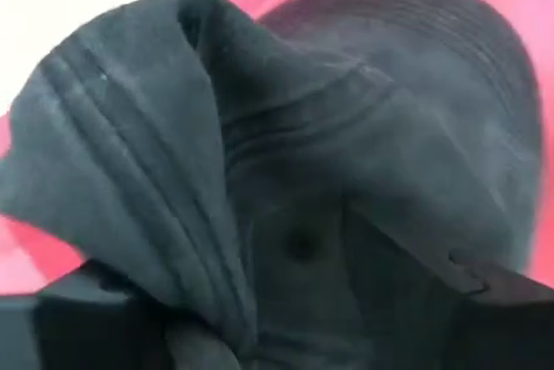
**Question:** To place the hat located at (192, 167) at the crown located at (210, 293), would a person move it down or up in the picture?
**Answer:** down

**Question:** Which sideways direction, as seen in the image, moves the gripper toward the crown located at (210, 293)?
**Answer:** left

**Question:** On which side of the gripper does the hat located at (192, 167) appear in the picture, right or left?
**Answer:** left

